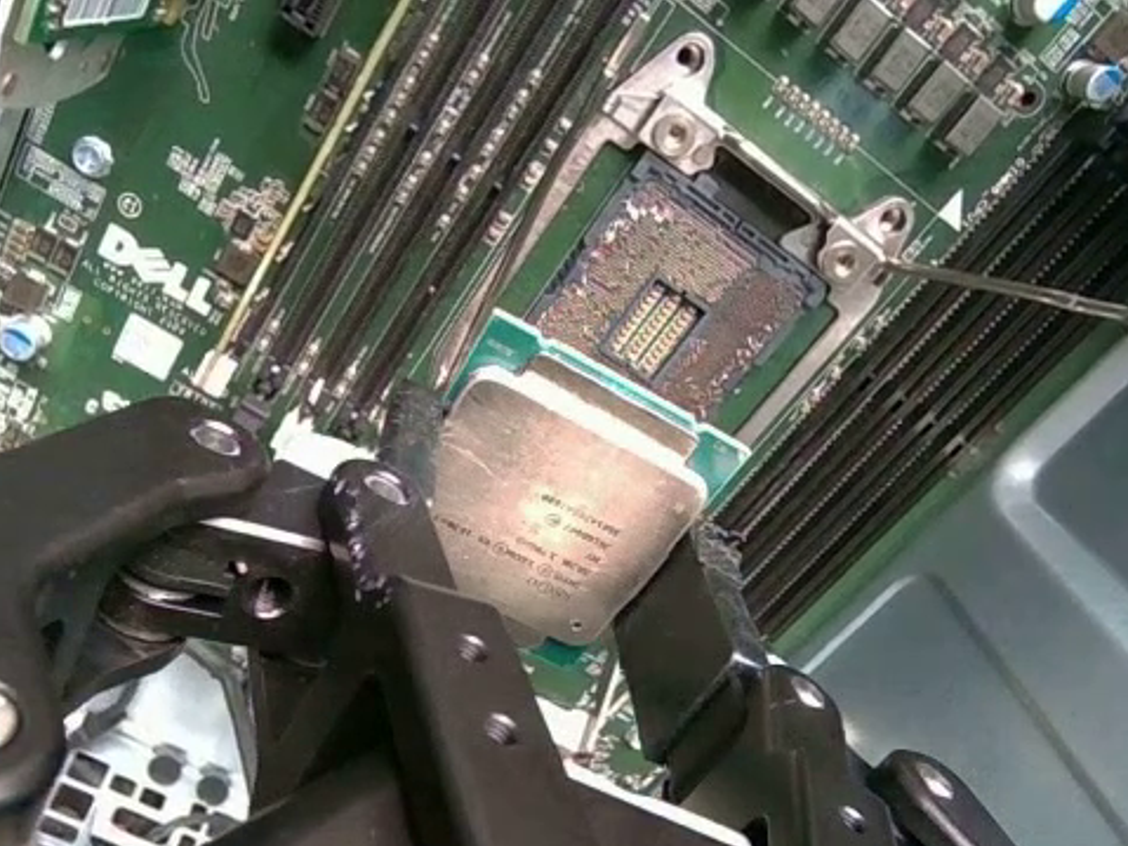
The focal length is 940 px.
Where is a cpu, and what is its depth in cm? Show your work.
Pixel: (566, 479)
Edges: (442, 427), (664, 555)
Span in pixels = √((664 - 442)² + (555 - 427)²) = 256 px
True span ≈ 4.0 cm
Distance from the camera = focal length · true span / span in pixels = 940 · 4.0 / 256 = 14.7 cm
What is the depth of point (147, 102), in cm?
18.9
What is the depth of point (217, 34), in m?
0.182
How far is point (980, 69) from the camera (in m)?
0.183
